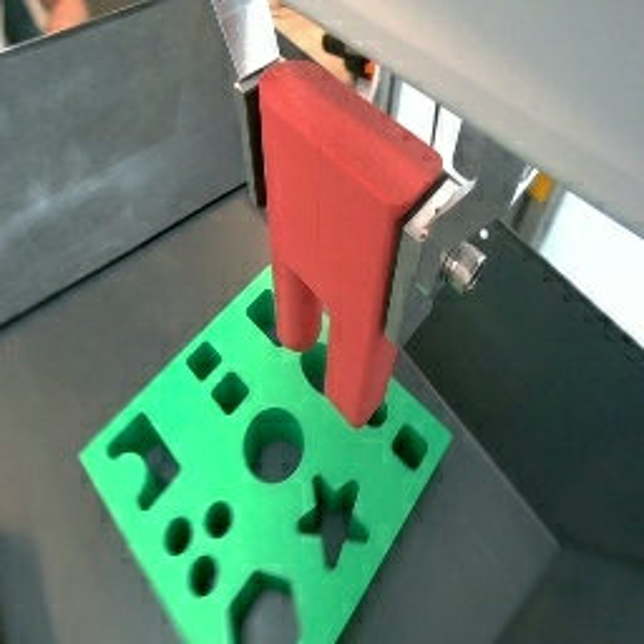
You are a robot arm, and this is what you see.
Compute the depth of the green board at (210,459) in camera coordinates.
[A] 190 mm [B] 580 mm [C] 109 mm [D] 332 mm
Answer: [D] 332 mm
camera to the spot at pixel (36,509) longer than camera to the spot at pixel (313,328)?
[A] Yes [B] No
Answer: [A] Yes
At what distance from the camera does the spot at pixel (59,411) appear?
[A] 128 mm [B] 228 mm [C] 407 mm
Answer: [C] 407 mm
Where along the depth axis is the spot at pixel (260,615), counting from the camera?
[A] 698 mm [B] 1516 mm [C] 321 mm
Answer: [C] 321 mm
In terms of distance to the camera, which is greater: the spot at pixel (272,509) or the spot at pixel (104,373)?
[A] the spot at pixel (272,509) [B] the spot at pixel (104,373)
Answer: [B] the spot at pixel (104,373)
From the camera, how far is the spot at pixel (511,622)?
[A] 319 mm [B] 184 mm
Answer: [A] 319 mm
